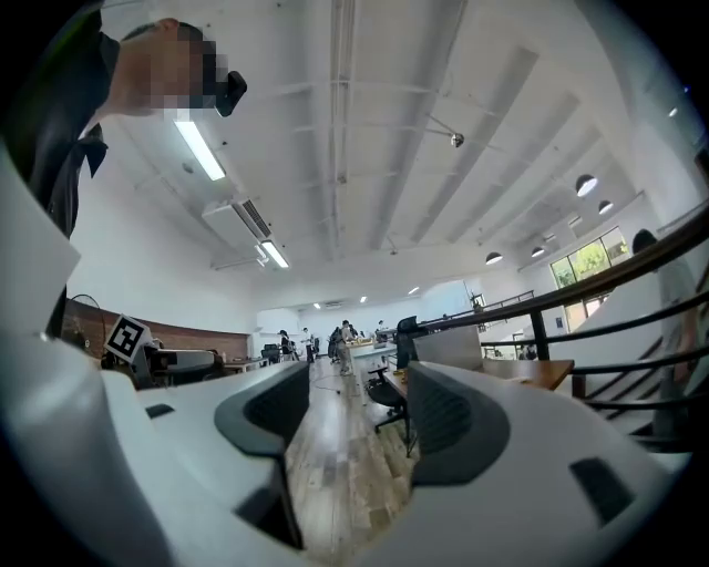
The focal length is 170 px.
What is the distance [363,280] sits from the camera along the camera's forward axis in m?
5.00

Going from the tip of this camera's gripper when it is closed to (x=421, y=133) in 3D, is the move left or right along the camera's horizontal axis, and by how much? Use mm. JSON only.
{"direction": "right", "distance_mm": 987}

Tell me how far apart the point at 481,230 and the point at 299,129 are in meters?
6.00

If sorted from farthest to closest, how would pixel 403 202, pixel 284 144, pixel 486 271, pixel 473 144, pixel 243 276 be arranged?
pixel 486 271, pixel 243 276, pixel 403 202, pixel 473 144, pixel 284 144

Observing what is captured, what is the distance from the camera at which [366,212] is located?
12.008 ft

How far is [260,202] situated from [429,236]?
4.82 m

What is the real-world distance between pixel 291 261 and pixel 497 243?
757.6cm

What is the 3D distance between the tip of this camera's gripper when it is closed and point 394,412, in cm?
220.6

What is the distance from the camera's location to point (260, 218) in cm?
220.4

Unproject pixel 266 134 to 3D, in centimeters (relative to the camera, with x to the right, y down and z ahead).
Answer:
(-112.7, -183.4, 156.9)

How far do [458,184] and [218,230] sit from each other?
183.10 inches

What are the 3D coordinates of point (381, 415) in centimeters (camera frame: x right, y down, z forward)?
(32.2, 166.4, 165.5)

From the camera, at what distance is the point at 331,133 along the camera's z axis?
1693 mm

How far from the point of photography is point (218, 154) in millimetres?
1513

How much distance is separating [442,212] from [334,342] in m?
4.58

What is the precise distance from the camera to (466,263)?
5.22 metres

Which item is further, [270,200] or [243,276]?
[243,276]

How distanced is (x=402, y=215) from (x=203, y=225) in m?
4.46

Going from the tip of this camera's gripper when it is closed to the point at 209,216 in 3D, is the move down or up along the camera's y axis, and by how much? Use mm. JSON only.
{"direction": "up", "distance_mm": 916}

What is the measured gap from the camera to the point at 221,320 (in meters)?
3.13

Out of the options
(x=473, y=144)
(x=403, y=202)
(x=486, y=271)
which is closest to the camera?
(x=473, y=144)

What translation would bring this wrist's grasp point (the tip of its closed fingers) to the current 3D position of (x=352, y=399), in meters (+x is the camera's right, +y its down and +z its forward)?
(-0.027, 1.911, 2.235)

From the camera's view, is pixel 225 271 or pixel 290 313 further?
pixel 290 313

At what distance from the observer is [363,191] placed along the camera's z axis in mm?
3051

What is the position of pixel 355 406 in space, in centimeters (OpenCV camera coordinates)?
(0.2, 186.2, 204.6)

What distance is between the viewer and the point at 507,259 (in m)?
5.09

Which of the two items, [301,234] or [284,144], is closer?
[284,144]
